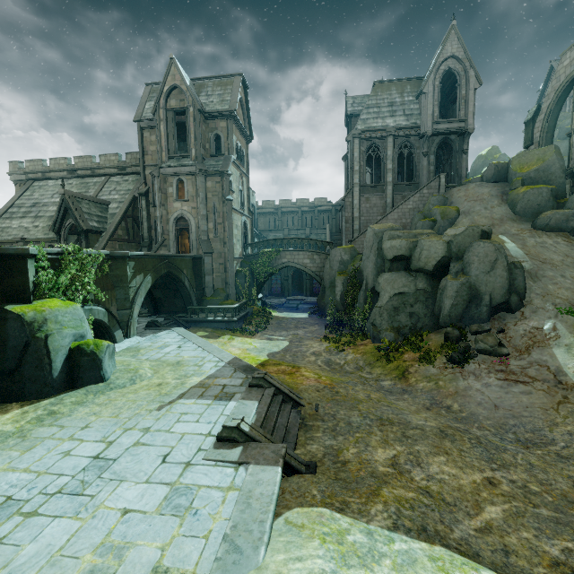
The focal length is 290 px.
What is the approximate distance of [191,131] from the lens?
25156 millimetres

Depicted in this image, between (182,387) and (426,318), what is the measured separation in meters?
13.9

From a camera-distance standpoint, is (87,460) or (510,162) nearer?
(87,460)

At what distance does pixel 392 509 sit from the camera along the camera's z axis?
5.73 metres

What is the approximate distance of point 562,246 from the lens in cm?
1741

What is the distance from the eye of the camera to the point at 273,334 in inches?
860

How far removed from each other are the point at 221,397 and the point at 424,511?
6077 millimetres

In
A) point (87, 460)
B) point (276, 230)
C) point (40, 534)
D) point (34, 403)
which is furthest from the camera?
point (276, 230)

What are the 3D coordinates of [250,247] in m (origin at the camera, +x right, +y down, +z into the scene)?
(-3.74, -4.10, 29.52)

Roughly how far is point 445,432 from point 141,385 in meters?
10.2

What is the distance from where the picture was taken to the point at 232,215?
2561cm

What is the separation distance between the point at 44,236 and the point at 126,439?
2724 cm

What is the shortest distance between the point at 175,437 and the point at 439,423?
26.4 ft

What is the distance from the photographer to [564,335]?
12.4 meters

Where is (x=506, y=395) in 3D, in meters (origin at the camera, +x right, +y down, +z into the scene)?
(8.36, 4.15, 10.94)

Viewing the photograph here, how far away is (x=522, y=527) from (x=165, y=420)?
8.46m

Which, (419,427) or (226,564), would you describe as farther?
(419,427)

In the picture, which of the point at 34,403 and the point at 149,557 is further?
the point at 34,403

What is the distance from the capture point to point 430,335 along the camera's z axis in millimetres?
16125

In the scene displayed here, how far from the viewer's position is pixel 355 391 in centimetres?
1197

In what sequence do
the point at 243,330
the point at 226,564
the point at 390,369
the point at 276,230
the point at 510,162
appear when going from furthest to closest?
the point at 276,230 > the point at 510,162 > the point at 243,330 > the point at 390,369 > the point at 226,564

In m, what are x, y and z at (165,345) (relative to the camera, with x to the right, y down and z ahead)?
(-6.46, 3.12, 15.25)

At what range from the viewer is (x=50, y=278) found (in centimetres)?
1117
